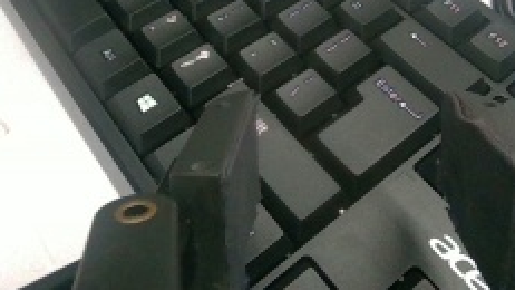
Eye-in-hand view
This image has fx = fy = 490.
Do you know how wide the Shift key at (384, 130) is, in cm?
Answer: 1.9 cm.
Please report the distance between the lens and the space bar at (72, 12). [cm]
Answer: 16.4 cm.
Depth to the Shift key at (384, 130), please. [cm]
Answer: 13.6 cm.
